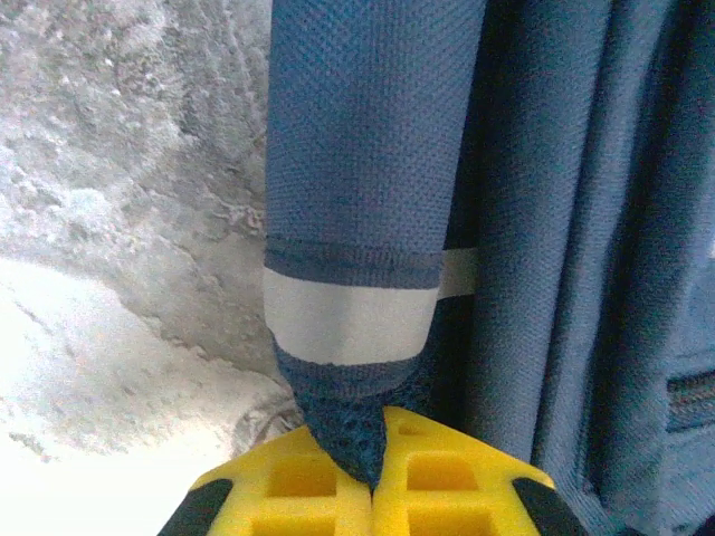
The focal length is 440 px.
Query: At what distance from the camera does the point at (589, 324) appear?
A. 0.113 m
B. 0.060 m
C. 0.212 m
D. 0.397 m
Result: A
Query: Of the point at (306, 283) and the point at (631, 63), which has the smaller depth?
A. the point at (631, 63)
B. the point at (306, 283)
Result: B
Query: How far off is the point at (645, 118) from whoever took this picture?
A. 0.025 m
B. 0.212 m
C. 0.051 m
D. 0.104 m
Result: D
